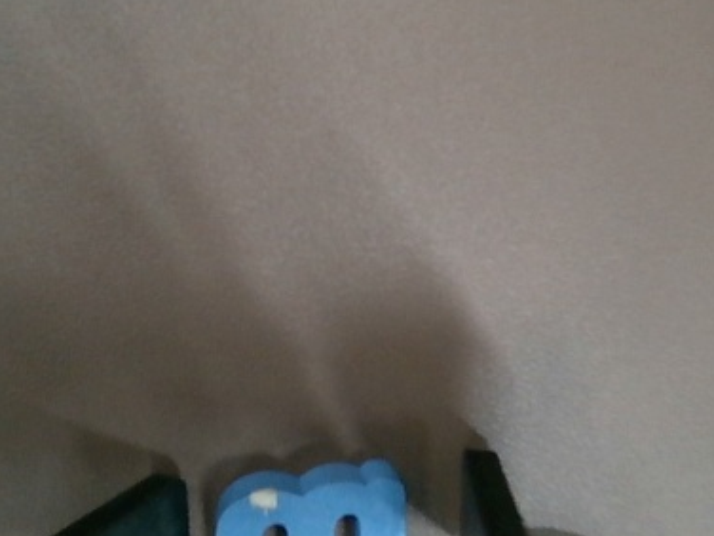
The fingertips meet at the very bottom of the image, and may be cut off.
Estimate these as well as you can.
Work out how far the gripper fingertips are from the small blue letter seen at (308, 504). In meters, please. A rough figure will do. 0.03 m
